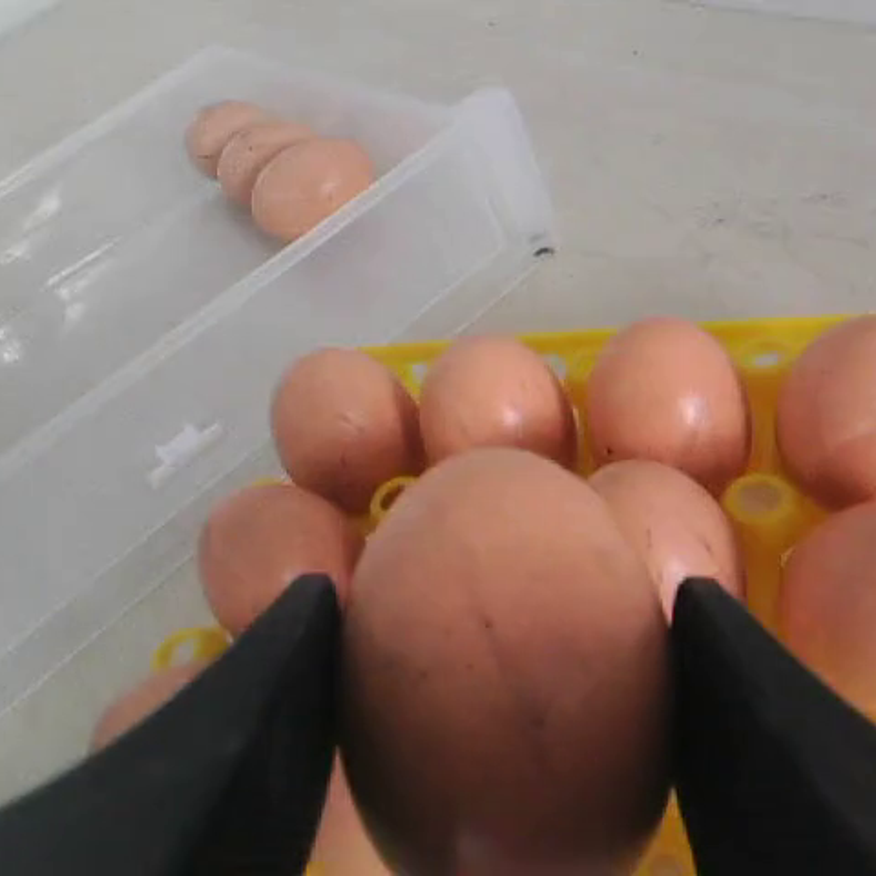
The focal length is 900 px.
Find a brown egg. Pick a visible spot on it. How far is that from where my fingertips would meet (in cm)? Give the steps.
Where the fingertips would meet: at (507, 639), depth: about 12.0 cm
Brown egg: at (506, 667), depth: about 9.2 cm
Forward = object depth - fingertip depth = 9.2 - 12.0 = -2.8 cm
Right of the fingertips: about 0.0 cm
Down from the fingertips: about -0.5 cm
Total distance = sqrt(forward^2 + right^2 + down^2) = sqrt((-2.8)^2 + 0.0^2 + (-0.5)^2) = 2.8 cm
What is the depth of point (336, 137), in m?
0.40
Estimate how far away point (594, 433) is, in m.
0.23
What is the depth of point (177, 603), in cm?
30.4
